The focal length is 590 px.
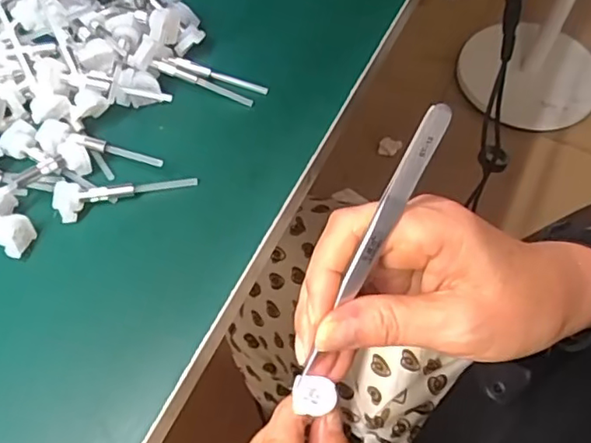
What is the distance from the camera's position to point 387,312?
24.1cm

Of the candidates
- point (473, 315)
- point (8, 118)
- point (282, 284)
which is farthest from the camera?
point (282, 284)

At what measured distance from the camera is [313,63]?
13.20 inches

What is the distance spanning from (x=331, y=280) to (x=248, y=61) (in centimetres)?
15.3

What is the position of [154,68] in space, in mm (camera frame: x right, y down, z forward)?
(-75, -81, 315)

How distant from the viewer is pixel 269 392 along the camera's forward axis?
2.100 ft

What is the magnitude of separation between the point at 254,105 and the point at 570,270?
17.9cm

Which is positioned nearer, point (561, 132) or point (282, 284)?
point (282, 284)

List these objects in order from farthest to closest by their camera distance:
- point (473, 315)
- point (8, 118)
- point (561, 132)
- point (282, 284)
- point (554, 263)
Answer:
point (561, 132) > point (282, 284) > point (8, 118) > point (554, 263) > point (473, 315)

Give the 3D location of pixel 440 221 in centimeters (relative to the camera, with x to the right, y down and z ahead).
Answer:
(5.9, 0.0, 23.9)

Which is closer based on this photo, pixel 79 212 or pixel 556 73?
pixel 79 212

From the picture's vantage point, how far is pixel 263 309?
0.562 m

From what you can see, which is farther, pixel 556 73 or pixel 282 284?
pixel 556 73

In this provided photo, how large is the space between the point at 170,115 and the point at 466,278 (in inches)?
6.92

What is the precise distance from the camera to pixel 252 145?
31.7cm

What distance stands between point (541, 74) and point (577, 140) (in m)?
0.149

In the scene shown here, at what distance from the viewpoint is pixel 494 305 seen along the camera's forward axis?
240 mm

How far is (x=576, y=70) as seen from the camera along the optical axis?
3.946 feet

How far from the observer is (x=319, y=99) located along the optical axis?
1.065ft

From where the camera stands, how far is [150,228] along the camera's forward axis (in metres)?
0.290

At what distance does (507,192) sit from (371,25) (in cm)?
90.2

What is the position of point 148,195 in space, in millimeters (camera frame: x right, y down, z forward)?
(-73, -13, 293)

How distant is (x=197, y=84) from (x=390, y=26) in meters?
0.118
